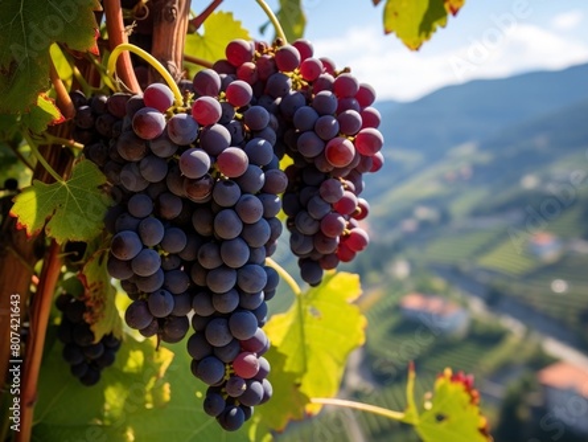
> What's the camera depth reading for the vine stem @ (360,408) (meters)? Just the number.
0.630
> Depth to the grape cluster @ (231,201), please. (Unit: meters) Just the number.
0.601
